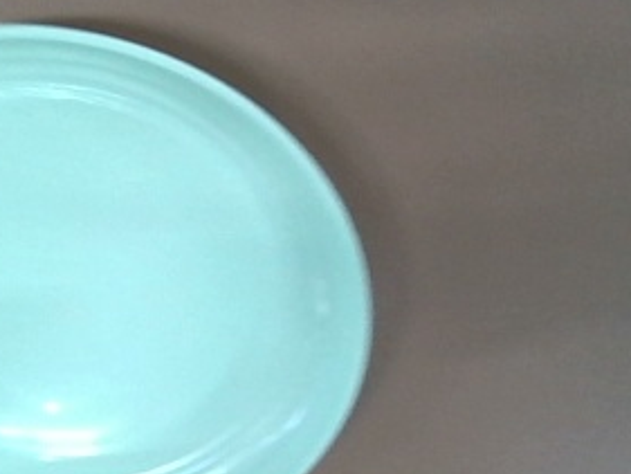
### Can you tell how far the point at (625, 311) is from the camera?
Approx. 31.3 centimeters

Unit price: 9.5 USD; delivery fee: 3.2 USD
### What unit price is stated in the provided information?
The stated unit price is 9.5 USD.

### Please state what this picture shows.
The picture shows part of a glossy, pale green plate resting on a plain brownish surface.

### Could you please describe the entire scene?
A smooth, mint-coloured plate with a raised rim occupies the left side of the view and is partly cut off by the frame. It lies on a brownish-grey surface, which is otherwise empty. Bright reflections appear on the lower part of the plate, and a soft shadow follows its edge.

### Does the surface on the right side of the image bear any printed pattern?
No, it appears plain, without any printed pattern.

